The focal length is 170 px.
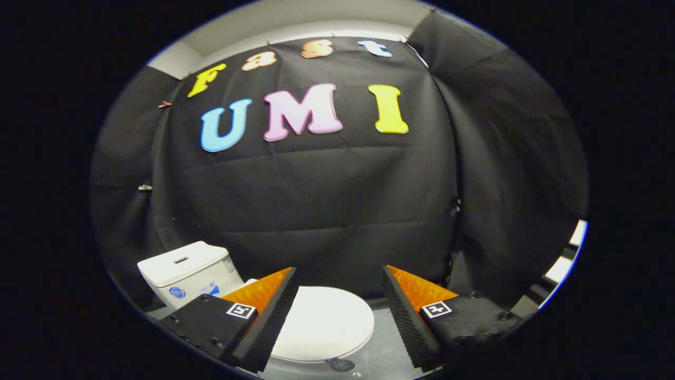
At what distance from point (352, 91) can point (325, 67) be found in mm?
282

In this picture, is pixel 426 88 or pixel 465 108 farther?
pixel 426 88

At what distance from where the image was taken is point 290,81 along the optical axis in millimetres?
727

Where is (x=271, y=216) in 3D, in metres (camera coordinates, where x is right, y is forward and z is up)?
(-0.332, 0.753, -0.105)

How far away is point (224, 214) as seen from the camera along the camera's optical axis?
75.0 cm

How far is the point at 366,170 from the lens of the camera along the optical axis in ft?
2.420

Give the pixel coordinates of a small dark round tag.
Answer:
[340,364]

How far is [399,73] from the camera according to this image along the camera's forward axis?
725 mm

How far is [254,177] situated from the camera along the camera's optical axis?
75.2 centimetres

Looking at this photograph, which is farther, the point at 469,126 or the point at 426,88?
the point at 426,88

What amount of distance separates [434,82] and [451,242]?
3.604ft

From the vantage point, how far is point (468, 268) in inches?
25.05

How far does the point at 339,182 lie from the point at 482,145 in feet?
2.403

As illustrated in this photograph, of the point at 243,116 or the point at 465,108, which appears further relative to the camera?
the point at 243,116

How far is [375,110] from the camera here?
729 mm

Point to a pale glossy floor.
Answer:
(385,359)

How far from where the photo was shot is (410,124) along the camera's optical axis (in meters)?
0.729

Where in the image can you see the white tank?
(182, 269)

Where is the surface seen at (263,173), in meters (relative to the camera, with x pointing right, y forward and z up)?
(-0.374, 0.751, 0.125)

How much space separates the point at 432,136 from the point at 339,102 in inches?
19.48
